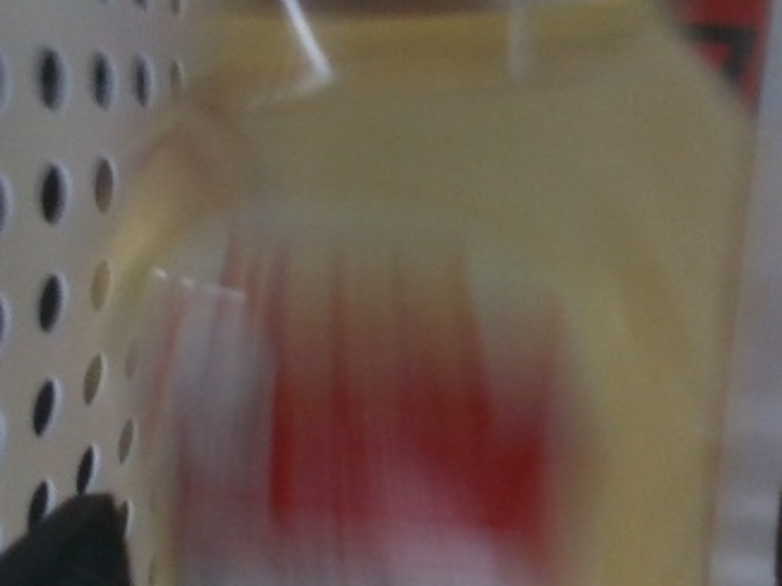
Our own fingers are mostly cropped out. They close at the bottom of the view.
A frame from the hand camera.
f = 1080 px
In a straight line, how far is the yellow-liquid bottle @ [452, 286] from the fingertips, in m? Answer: The yellow-liquid bottle @ [452, 286] is located 0.100 metres from the end effector's fingertips.
